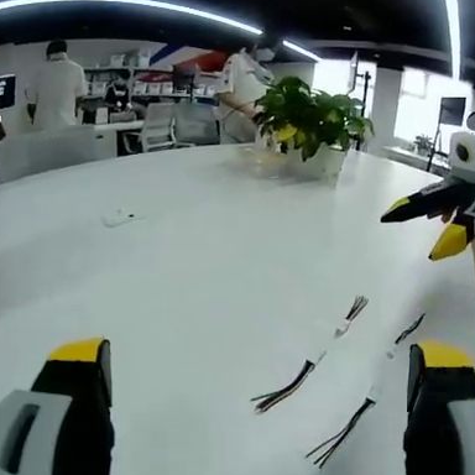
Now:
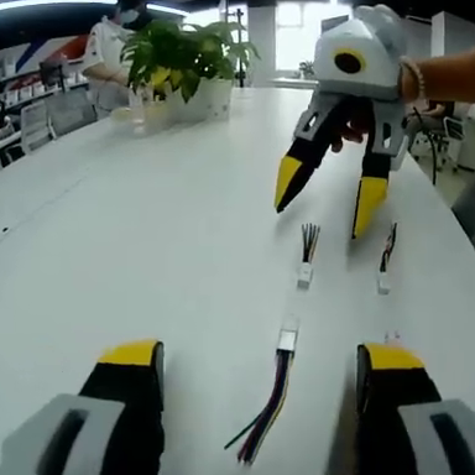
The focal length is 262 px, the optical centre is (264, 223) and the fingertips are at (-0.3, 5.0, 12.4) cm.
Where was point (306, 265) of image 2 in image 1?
[346, 321]
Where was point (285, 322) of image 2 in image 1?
[318, 349]
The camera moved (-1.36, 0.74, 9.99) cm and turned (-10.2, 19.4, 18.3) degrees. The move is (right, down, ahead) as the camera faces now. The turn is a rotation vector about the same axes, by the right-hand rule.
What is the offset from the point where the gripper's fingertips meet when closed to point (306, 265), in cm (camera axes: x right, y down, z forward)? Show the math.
Same point in image 1: (346, 321)
Lens distortion: too large to triangulate
Estimated depth ~ 19.4 cm
Right of the camera = (x - centre x) * depth / focal length = (306 - 264) * 19.4 / 262 = 3.1 cm
Down from the camera = (y - centre y) * depth / focal length = (265 - 223) * 19.4 / 262 = 3.1 cm
Offset = (right, down, depth) - fingertips = (3.1, 3.1, 19.4) - (-0.3, 5.0, 12.4) = (3.4, -1.9, 7.0) cm
Between the fingers? no
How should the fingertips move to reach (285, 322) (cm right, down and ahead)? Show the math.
Same point in image 1: (318, 349)
Lens distortion: too large to triangulate
Estimated depth ~ 15.8 cm
Right of the camera ~ 1.3 cm
Down from the camera ~ 6.3 cm
Offset = (right, down, depth) - fingertips = (1.3, 6.3, 15.8) - (-0.3, 5.0, 12.4) = (1.6, 1.3, 3.4) cm
Between the fingers? no
